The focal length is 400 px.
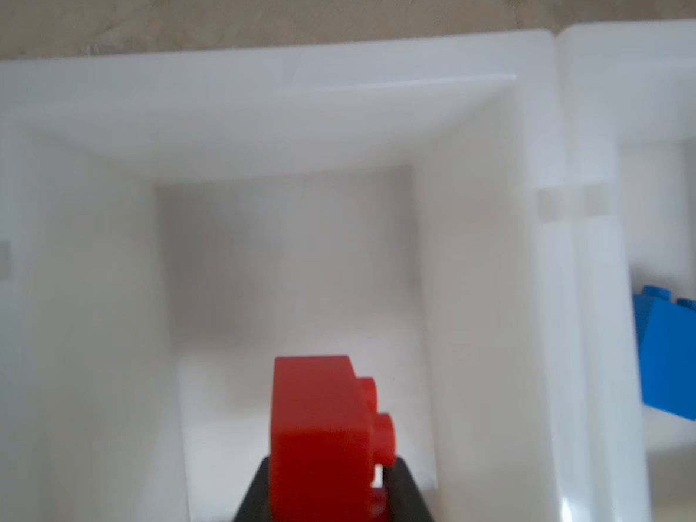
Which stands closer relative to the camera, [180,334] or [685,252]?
[180,334]

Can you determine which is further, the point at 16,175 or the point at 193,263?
the point at 193,263

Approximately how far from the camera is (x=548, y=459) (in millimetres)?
88

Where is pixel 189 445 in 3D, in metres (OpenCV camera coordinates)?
(-0.060, 0.065, 0.149)

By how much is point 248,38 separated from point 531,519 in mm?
169

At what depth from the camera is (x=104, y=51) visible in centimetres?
14.7

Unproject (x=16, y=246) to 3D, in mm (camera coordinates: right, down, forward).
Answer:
(-64, -3, 75)

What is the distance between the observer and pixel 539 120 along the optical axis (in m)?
0.085

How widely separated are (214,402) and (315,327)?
0.046 meters

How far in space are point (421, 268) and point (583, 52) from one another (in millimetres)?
87

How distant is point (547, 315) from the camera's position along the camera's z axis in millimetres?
86

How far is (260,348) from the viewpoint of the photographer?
152mm

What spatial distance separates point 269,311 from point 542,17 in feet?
0.520

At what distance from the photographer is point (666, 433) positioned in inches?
6.73

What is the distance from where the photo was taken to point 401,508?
0.077 meters

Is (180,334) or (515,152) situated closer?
(515,152)

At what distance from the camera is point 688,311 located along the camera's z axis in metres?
0.156
